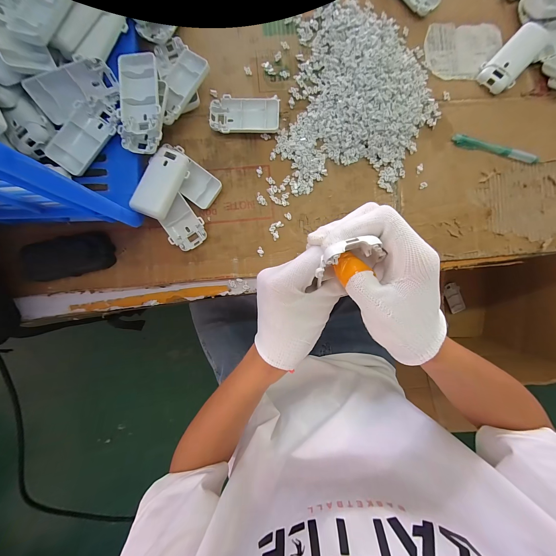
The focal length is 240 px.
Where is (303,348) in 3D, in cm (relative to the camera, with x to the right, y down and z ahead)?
(2.3, 6.4, 21.1)

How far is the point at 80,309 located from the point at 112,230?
0.121 meters

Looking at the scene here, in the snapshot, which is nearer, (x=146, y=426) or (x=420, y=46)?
(x=420, y=46)

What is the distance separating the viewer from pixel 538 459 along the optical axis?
0.224 meters

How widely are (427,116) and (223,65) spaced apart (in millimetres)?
299

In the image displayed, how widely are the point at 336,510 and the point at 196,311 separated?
430mm

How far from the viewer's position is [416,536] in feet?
0.640

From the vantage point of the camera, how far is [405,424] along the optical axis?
337 mm

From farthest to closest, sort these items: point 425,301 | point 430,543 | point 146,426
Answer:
point 146,426
point 430,543
point 425,301

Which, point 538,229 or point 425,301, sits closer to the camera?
point 425,301

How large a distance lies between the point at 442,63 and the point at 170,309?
111.3 cm

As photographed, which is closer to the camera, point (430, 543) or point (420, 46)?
point (430, 543)

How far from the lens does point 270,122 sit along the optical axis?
0.331 m

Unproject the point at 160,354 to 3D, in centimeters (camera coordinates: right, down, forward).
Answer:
(-51.9, 33.5, 103.8)

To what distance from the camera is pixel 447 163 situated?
1.127 feet

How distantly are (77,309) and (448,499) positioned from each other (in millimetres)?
495

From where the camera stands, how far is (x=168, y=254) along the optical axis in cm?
33.2

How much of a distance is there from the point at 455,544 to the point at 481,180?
0.420 metres

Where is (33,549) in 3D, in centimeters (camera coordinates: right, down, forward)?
(-114.9, 127.5, 110.6)

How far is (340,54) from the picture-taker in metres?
0.327

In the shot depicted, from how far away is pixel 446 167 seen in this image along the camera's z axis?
1.128 feet

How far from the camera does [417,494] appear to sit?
0.801 feet

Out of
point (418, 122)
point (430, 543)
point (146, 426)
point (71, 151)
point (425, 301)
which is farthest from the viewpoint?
point (146, 426)
